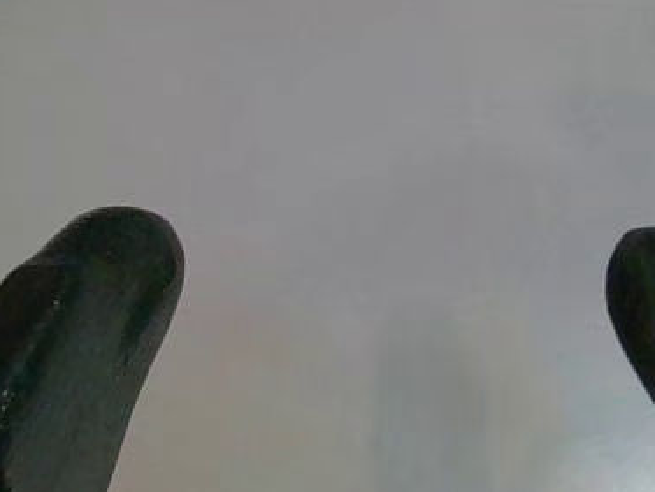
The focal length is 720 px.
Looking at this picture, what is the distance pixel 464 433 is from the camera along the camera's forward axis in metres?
0.166

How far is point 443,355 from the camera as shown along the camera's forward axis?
0.178 metres

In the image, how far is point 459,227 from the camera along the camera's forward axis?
20.8 centimetres

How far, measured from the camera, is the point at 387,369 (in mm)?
176

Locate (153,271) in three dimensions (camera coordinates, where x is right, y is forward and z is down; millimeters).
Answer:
(-23, 94, 3)

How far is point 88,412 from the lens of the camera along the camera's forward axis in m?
0.076

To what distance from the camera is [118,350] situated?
0.277 feet

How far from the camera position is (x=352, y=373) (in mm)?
176

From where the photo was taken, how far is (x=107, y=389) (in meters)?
0.081

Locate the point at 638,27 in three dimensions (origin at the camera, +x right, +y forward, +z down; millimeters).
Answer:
(127, 282, -89)

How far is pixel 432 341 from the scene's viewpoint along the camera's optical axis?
181 millimetres

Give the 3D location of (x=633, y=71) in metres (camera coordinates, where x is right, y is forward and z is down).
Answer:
(0.114, 0.261, -0.065)
